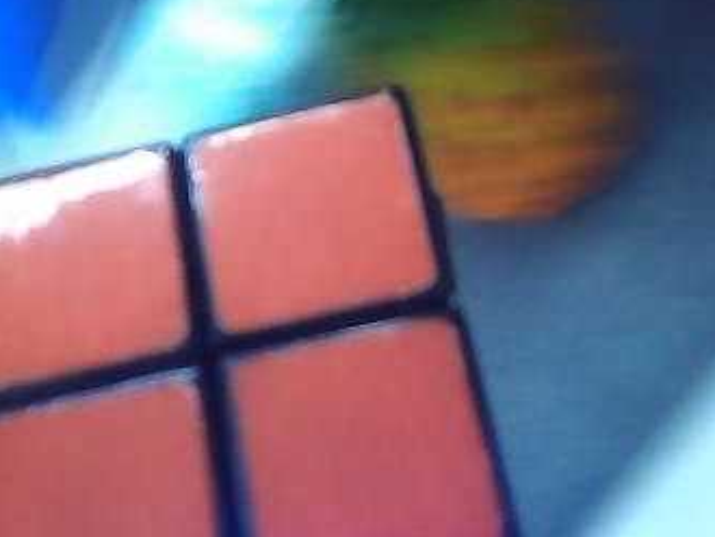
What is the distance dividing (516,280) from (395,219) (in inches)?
13.87

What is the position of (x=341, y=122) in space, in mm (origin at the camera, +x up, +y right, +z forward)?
(12, -1, 82)

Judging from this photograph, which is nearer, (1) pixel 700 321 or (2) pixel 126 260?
(2) pixel 126 260

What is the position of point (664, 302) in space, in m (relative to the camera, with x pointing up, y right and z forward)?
(-0.013, 0.117, 0.383)

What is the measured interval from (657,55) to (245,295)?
1.270ft

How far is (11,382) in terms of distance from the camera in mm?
78

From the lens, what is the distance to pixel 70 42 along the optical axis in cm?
74.4

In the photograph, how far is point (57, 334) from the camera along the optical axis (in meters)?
0.079

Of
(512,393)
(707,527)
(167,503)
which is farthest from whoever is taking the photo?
(512,393)

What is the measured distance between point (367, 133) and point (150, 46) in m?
0.701

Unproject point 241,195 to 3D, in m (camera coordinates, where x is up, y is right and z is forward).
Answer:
(0.006, -0.010, 0.082)

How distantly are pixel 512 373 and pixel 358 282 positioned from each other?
13.36 inches

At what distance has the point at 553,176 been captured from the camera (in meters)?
0.393

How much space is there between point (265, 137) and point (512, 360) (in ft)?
1.118

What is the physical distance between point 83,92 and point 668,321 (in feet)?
1.771

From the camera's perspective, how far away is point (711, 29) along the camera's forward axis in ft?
1.372

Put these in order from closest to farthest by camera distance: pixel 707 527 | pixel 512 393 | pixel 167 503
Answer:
pixel 167 503 → pixel 707 527 → pixel 512 393

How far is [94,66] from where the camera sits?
0.764 meters

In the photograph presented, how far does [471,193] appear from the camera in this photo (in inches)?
16.01

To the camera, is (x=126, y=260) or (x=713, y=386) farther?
(x=713, y=386)

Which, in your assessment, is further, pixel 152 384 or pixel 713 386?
pixel 713 386

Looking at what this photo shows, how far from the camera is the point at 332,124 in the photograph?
8.2 centimetres

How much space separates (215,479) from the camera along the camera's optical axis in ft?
0.249
